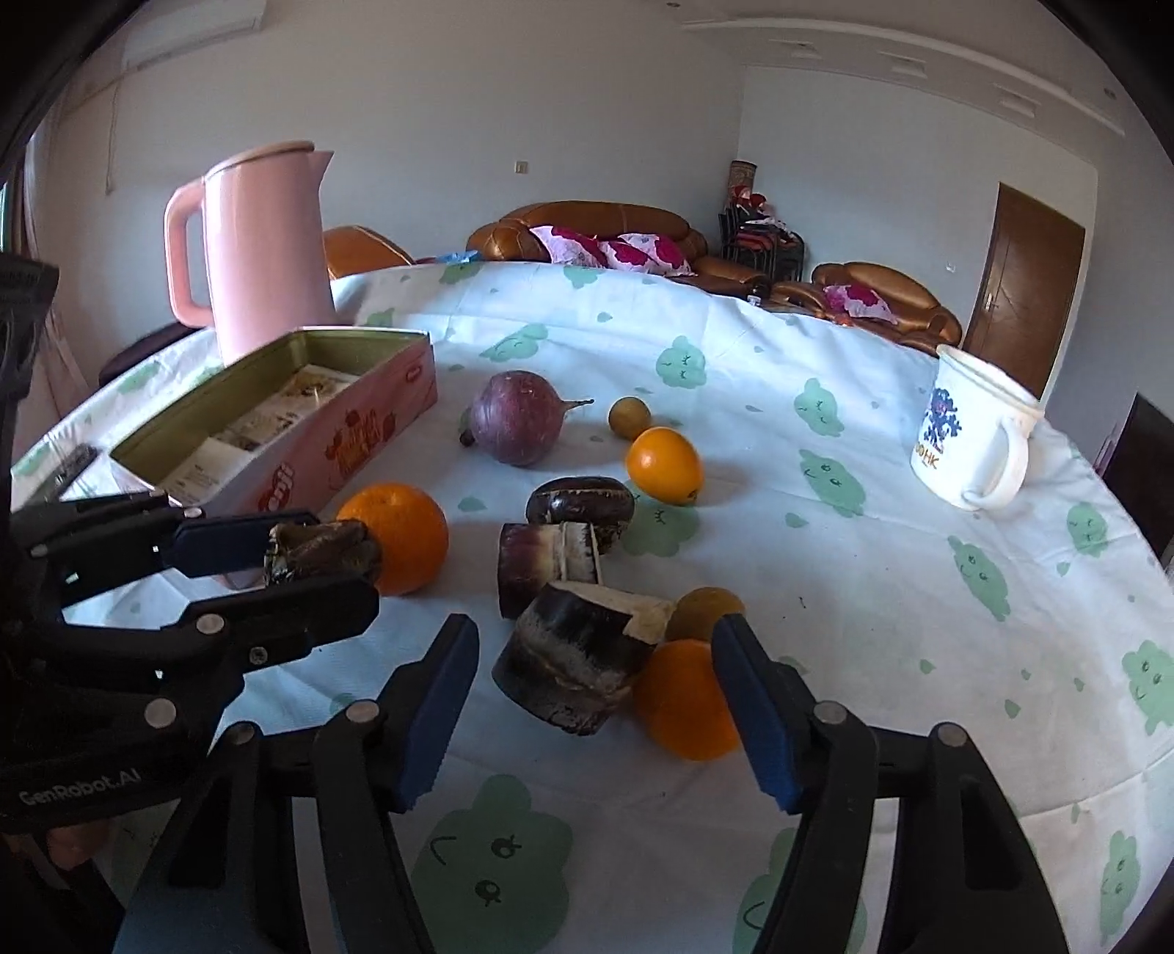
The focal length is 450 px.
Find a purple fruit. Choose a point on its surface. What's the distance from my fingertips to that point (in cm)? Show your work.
Where the fingertips would meet: at (595, 629), depth ≈ 12.9 cm
Purple fruit: at (515, 415), depth ≈ 21.3 cm
Ahead = object depth − fingertip depth = 21.3 − 12.9 = 8.4 cm
Right of the fingertips ≈ -3.8 cm
Down from the fingertips ≈ -8.0 cm
Straight-line distance = √(ahead² + right² + down²) = √(8.4² + (-3.8)² + (-8.0)²) = 12.2 cm
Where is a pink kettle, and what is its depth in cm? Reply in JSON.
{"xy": [275, 210], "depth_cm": 26.5}
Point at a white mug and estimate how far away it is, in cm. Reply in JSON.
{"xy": [968, 478], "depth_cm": 23.2}
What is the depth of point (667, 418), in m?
0.293
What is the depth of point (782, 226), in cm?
323.4
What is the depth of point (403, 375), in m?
0.250
